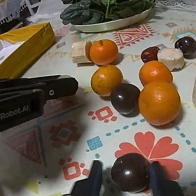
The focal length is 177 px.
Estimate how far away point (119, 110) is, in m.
0.160
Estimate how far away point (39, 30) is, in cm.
26.7
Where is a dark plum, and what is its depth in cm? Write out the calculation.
Location: (131, 172)
Endpoints: (129, 192), (130, 152)
Span in pixels = sqrt((130 - 129)**2 + (192 - 152)**2) = 40 px
Actual span ~ 2.8 cm
Distance = focal length * actual span / span in pixels = 177 * 2.8 / 40 = 12.4 cm
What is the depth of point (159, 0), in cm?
33.8
